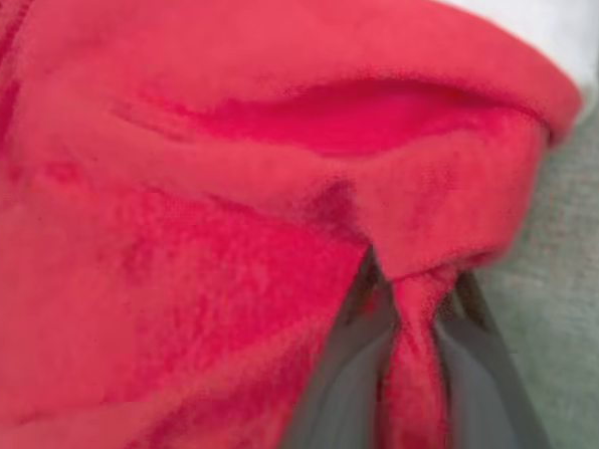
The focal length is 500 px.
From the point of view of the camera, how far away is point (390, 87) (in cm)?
9.7

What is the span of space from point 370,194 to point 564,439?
58 millimetres

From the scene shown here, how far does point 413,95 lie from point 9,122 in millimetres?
109

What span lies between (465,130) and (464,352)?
0.042m

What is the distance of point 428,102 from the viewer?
0.096 metres

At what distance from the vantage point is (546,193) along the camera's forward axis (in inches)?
3.84

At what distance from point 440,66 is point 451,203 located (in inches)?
1.01

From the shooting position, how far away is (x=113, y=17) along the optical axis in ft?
0.427

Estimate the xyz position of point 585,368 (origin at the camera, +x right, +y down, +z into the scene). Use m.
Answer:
(0.053, 0.027, 0.084)

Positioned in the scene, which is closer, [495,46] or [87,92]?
[495,46]

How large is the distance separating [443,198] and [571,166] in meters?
0.034

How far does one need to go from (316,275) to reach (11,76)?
0.327 ft

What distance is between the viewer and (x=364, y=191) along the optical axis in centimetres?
9.1

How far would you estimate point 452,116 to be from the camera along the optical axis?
9.3 centimetres

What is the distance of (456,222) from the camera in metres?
0.086

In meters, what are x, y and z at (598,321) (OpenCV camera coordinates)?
(0.056, 0.019, 0.085)

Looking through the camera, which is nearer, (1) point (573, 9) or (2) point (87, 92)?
(1) point (573, 9)

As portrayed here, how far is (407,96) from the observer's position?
0.321 feet

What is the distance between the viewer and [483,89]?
8.6 centimetres

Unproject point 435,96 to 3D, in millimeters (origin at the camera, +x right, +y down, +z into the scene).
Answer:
(27, -26, 95)
